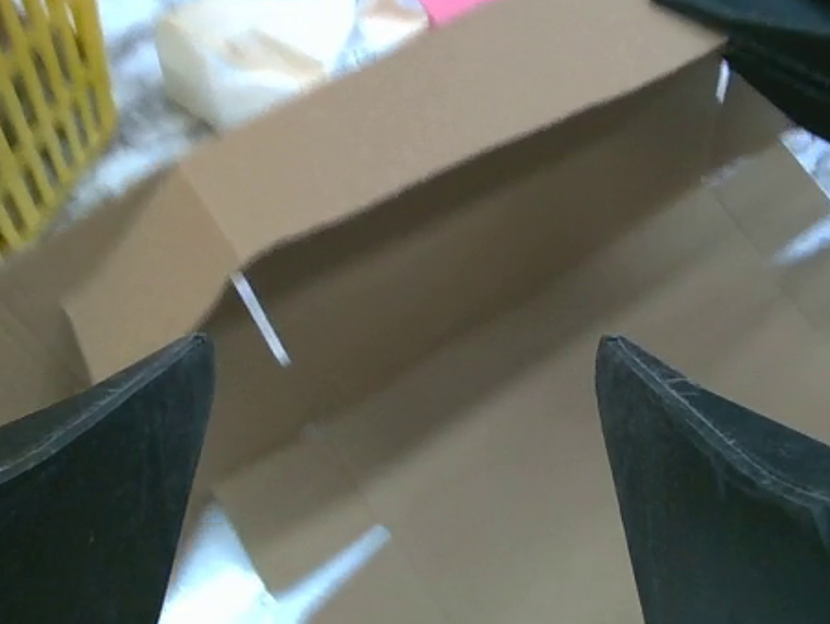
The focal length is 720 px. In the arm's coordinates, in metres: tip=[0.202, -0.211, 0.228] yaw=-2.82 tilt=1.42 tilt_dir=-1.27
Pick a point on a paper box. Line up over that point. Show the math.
Paper box: at (487, 202)
Where the gripper would land: (357, 546)
Error right in the picture: about 0.047 m
Error up in the picture: about 0.130 m
Picture right, in the arm's axes = (cos(yaw), sin(yaw)) = (cos(-2.82), sin(-2.82)) = (-0.949, -0.316)
Picture up, in the arm's axes = (-sin(yaw), cos(yaw)) = (0.316, -0.949)
Move = error right * picture right + error up * picture up = 0.047 * (-0.949, -0.316) + 0.130 * (0.316, -0.949) = (-0.004, -0.138) m
Target = tip + move = (0.202, -0.211) + (-0.004, -0.138) = (0.198, -0.349) m
Distance to move = sqrt((-0.004)^2 + (-0.138)^2) = 0.138 m
Lined up before the move (within 0.02 m)? 0.138 >= 0.02, so no
